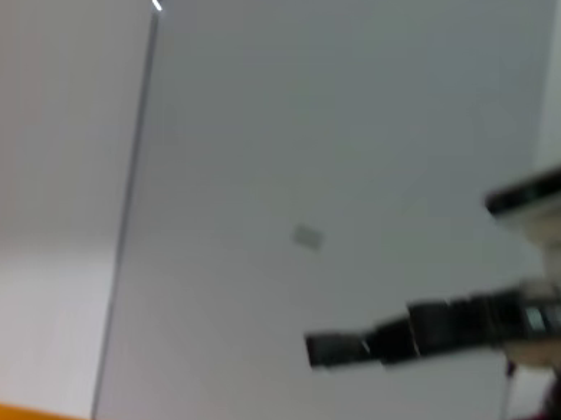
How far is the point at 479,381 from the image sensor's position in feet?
2.721

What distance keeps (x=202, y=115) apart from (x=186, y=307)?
0.643 ft

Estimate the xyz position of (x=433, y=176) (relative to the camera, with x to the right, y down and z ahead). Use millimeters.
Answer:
(145, -32, 842)

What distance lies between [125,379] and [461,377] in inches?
13.12

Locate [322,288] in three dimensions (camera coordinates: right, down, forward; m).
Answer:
(0.041, 0.077, 0.860)

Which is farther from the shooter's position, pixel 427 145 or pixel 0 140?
pixel 427 145

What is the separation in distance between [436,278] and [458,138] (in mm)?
134

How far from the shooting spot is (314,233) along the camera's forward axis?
33.97 inches

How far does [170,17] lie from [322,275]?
1.011 ft

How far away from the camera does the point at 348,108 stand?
860 millimetres

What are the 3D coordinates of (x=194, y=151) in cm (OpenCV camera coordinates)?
(-8.7, -6.0, 89.0)

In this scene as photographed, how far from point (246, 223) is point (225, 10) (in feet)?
0.717

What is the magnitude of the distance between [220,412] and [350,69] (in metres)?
0.364

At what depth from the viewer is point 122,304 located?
2.954 feet

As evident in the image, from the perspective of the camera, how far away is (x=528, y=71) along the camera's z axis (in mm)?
833

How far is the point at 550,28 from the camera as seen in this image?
32.98 inches

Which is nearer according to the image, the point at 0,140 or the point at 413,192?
the point at 0,140

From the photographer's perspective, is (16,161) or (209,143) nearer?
(16,161)

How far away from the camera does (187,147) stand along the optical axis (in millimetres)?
891

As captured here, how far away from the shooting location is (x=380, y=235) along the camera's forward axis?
85.0cm

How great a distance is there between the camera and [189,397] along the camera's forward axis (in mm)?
885
